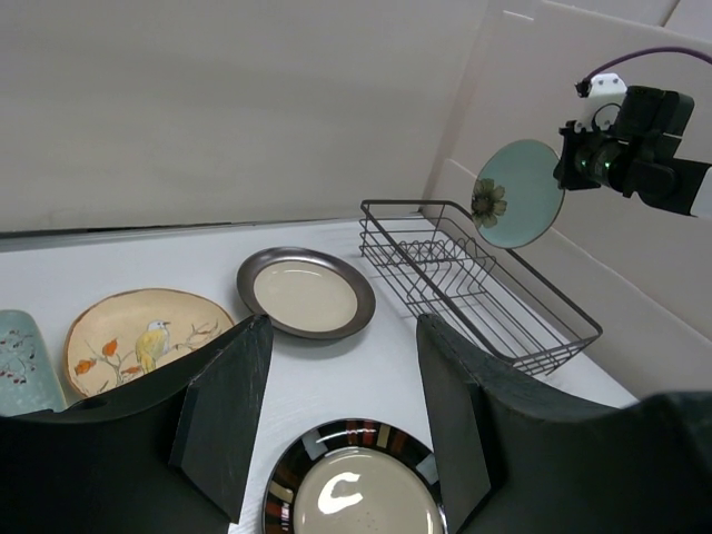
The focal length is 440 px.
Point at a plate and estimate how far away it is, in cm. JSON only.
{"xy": [131, 333], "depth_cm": 54.7}
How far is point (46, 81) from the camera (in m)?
0.552
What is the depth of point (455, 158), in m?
1.061
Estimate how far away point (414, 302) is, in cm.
79.2
